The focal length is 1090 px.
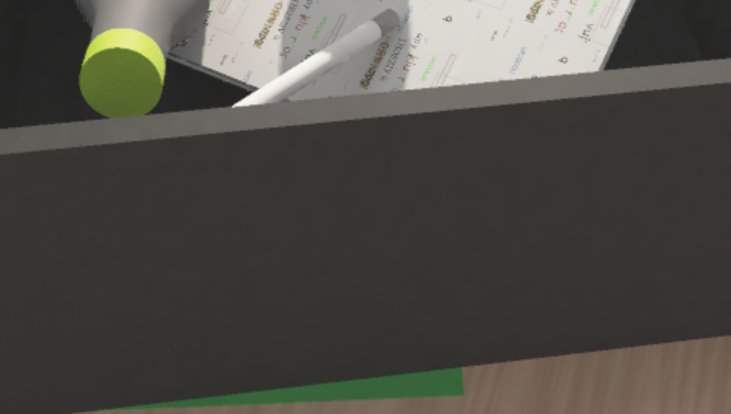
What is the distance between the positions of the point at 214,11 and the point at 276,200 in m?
0.171

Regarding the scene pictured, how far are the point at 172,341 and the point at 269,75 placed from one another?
5.29 inches

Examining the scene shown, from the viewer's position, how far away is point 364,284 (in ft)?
1.408

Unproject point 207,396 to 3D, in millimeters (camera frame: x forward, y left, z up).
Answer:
(484, 70, -84)

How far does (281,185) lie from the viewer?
1.235 feet

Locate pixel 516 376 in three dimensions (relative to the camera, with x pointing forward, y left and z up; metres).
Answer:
(0.487, -0.068, -0.076)

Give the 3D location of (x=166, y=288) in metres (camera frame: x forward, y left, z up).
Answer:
(0.417, 0.076, -0.031)

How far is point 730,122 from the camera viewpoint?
1.233ft

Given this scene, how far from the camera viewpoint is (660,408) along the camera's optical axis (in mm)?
475

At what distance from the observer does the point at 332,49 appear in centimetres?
47.3

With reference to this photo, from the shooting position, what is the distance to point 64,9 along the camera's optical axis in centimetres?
64.2

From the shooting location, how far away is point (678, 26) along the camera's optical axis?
61.9cm

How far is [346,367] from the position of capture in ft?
1.569

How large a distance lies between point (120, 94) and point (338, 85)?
0.116 m

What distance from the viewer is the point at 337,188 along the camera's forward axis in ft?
1.250
